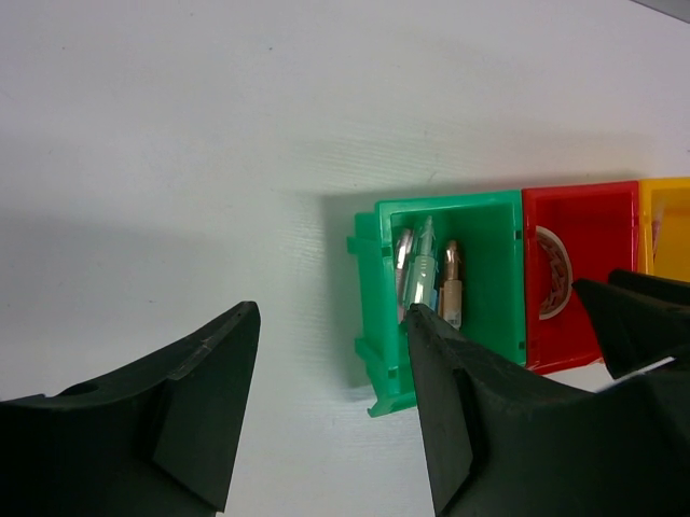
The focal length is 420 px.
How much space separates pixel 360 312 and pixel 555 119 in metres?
0.268

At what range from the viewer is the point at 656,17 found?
430 mm

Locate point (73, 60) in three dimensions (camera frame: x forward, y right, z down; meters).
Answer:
(0.292, -0.192, -0.143)

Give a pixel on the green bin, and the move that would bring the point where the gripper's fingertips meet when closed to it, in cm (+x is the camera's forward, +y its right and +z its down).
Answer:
[491,226], offset (18.5, 12.0, -4.6)

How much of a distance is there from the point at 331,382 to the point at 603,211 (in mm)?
283

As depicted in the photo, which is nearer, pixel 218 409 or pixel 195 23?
pixel 218 409

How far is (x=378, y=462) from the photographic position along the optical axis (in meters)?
0.390

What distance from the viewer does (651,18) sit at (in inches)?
16.87

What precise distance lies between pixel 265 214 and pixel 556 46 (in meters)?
0.321

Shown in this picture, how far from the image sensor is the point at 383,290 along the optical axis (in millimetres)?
289

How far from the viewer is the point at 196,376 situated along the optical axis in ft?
0.300

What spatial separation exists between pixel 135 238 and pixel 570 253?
391mm

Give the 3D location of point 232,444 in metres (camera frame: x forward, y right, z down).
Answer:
(0.118, -0.033, 0.051)

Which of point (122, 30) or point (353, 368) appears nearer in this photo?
point (122, 30)

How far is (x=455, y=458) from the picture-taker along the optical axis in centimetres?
8.4

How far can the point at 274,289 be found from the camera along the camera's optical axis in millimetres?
346

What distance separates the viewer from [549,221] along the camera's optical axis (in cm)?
41.3

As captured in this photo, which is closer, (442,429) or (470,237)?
(442,429)
